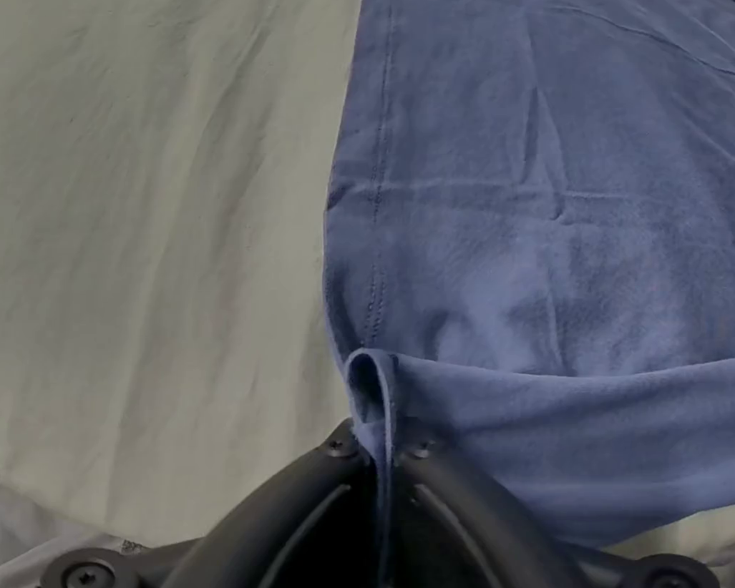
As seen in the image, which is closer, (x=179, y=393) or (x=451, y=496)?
(x=451, y=496)

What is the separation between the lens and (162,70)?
17.5 centimetres

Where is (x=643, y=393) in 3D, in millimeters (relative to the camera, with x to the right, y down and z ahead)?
(96, 37, 119)

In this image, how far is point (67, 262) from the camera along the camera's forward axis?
145 millimetres

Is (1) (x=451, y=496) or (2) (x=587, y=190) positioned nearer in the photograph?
(1) (x=451, y=496)

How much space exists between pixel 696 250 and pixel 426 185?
128 millimetres

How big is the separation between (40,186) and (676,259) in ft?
0.986

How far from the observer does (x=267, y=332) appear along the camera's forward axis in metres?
0.138

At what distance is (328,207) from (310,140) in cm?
3.3

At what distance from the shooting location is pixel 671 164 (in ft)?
0.512

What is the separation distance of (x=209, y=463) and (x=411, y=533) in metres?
0.076

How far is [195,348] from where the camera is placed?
0.447 ft

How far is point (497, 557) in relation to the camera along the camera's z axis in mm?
58

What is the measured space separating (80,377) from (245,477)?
0.076m

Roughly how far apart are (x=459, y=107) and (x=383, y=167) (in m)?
0.048

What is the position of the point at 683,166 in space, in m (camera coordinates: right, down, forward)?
(0.159, -0.060, 0.156)

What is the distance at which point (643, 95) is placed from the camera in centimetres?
16.8

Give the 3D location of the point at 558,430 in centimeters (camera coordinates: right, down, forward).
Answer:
(6.2, 4.7, 12.0)

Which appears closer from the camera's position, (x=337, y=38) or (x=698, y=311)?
(x=698, y=311)

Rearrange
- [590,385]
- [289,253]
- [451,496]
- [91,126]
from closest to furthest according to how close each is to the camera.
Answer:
[451,496] → [590,385] → [289,253] → [91,126]

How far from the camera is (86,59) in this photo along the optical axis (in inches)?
7.17

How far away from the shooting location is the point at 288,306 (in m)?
0.140

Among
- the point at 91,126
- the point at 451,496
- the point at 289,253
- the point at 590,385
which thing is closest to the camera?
the point at 451,496
